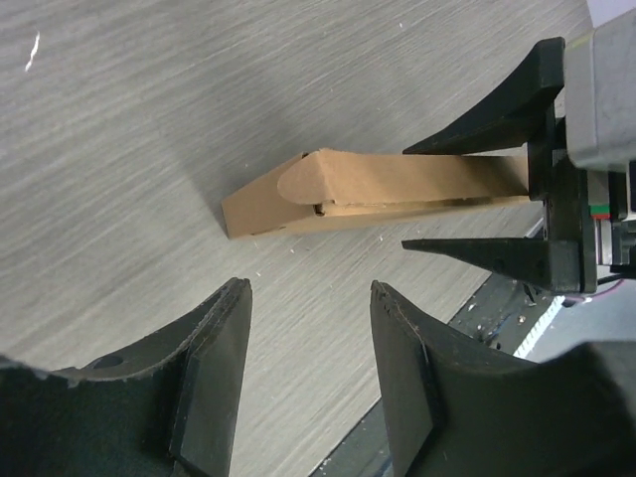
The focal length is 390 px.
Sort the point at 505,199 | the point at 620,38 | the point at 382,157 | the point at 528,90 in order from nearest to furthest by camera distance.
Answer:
the point at 620,38 → the point at 528,90 → the point at 382,157 → the point at 505,199

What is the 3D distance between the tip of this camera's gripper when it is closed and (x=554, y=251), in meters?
0.104

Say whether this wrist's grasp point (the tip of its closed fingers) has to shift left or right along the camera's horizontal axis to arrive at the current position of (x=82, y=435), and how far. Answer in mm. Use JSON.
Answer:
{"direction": "left", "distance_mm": 26}

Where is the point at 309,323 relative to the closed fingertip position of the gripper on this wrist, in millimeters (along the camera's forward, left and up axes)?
(184, 5, -52)

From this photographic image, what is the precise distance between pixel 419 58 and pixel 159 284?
32.8 cm

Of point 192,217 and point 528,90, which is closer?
point 528,90

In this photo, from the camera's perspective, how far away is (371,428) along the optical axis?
37.0 centimetres

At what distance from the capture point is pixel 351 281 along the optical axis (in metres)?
0.356

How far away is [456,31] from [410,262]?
259mm

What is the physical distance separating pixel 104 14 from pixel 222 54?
78mm

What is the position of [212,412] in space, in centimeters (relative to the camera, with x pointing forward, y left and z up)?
(9.4, 2.6, -4.2)

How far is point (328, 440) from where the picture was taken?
13.62 inches

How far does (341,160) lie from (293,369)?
0.652 ft

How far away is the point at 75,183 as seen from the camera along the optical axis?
0.245 meters

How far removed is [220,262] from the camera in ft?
0.963

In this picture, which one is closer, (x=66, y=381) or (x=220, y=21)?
(x=66, y=381)

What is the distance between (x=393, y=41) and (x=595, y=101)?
0.304 metres

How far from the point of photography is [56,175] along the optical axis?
0.786 ft

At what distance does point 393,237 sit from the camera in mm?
380

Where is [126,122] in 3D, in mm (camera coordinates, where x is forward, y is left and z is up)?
(259, 129, 79)

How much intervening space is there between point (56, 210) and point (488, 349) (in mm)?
258

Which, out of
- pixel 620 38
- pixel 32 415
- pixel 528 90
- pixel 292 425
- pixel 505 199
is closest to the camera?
pixel 32 415

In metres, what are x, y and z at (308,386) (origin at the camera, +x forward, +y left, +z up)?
(0.334, 0.009, -0.125)

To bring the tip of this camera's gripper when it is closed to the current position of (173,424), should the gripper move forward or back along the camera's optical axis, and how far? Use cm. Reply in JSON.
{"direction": "back", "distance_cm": 8.1}

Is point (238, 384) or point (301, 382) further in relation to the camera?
point (301, 382)

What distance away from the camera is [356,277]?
0.358 metres

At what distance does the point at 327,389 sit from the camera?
344mm
